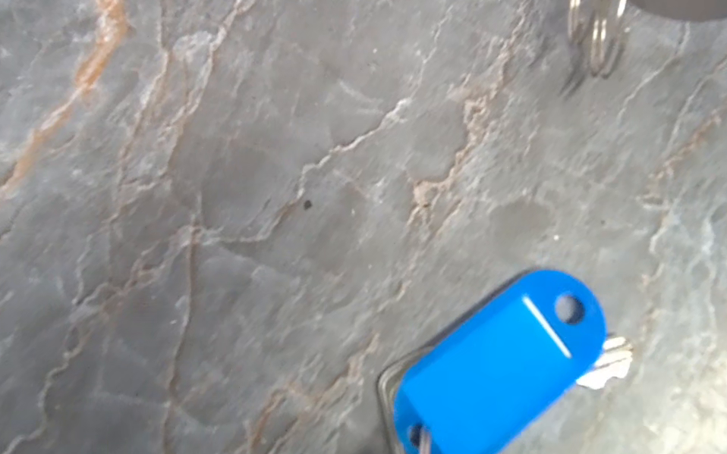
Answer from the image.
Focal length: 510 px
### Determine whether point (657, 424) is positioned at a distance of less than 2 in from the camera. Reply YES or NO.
NO

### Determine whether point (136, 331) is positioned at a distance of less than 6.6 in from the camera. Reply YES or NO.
YES

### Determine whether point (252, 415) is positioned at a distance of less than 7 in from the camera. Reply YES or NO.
YES

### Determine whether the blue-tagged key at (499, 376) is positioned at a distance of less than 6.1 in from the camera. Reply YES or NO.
YES

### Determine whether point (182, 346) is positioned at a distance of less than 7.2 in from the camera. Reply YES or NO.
YES

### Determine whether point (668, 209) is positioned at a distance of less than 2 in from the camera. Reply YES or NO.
NO

